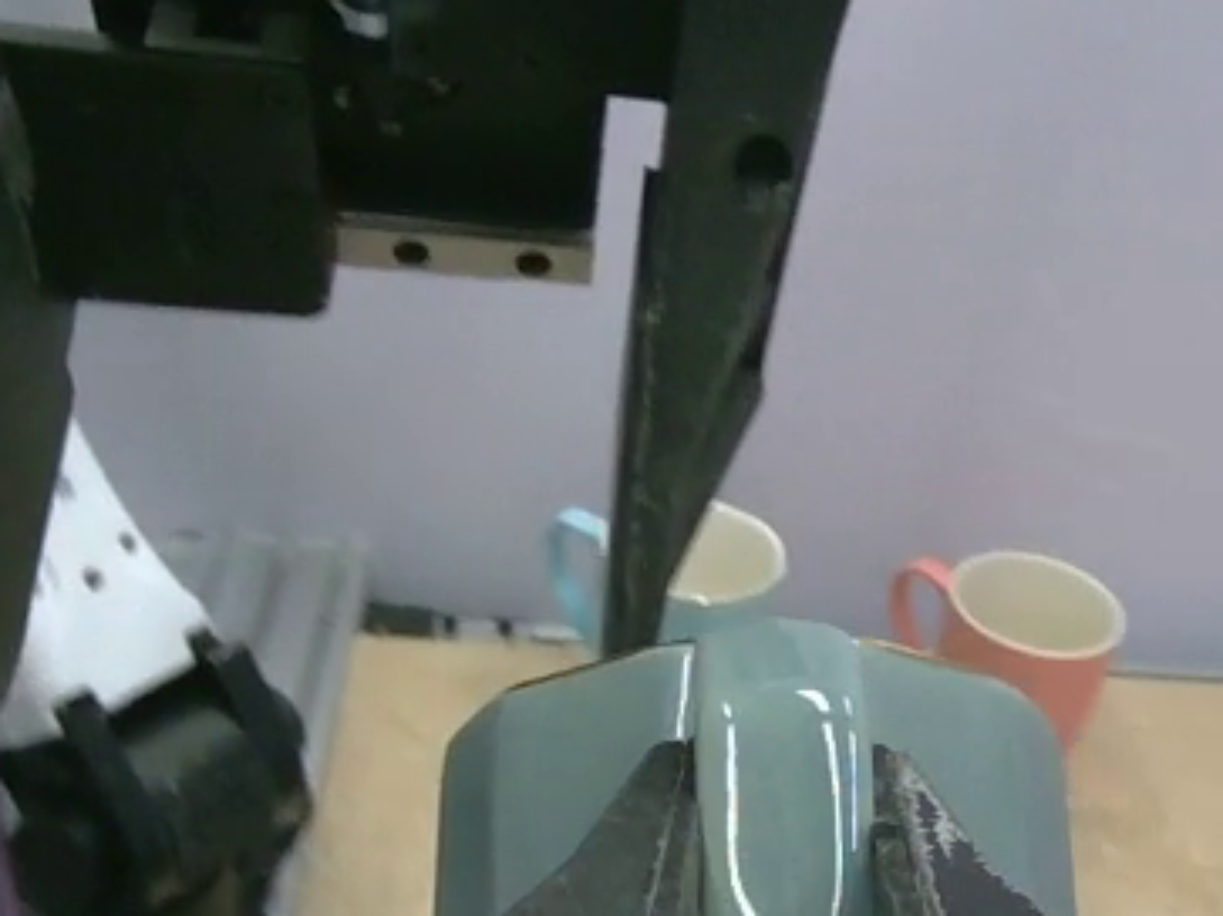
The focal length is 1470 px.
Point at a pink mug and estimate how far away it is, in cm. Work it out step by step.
Location: (1032, 628)
Endpoints: (916, 560), (1105, 676)
Apparent span = √((1105 - 916)² + (676 - 560)²) = 222 px
Physical span ≈ 10.9 cm
Distance from the camera = focal length · physical span / apparent span = 1470 · 10.9 / 222 = 72.2 cm
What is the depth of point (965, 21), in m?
0.667
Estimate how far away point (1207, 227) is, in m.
0.741
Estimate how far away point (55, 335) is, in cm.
21.3
